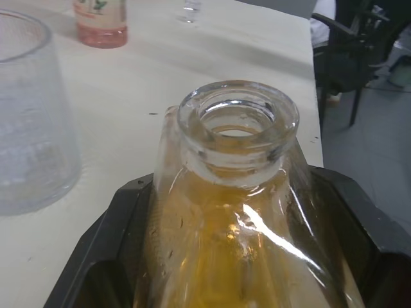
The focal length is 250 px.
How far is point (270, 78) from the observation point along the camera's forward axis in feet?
1.09

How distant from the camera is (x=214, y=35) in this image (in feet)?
1.33

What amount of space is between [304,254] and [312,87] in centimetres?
31.0

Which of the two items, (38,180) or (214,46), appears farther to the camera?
(214,46)

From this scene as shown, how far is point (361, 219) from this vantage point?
62 millimetres

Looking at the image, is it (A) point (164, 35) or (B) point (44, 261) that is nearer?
(B) point (44, 261)

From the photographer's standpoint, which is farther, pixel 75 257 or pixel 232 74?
pixel 232 74

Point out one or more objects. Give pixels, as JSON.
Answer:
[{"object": "square bottle", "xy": [230, 218]}]

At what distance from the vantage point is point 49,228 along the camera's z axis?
14.6 centimetres

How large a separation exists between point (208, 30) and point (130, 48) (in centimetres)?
15.5

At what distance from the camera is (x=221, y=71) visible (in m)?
0.32

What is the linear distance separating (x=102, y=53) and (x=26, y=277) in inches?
10.11

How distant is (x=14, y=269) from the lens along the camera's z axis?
127mm

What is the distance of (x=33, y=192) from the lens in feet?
0.48

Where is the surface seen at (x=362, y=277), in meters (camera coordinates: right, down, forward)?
(0.039, 0.031, 0.062)

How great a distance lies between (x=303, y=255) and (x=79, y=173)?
0.508 feet

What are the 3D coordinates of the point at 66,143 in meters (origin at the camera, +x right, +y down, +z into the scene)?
(-0.082, -0.006, 0.150)

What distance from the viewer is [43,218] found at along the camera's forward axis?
0.491 feet
